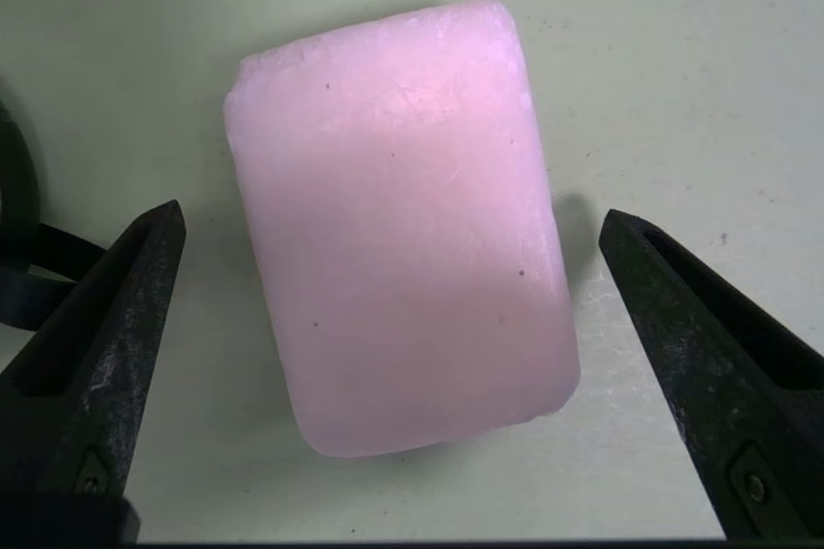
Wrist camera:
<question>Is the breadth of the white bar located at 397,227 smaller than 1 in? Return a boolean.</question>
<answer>False</answer>
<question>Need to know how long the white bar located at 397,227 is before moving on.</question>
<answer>3.3 in.</answer>
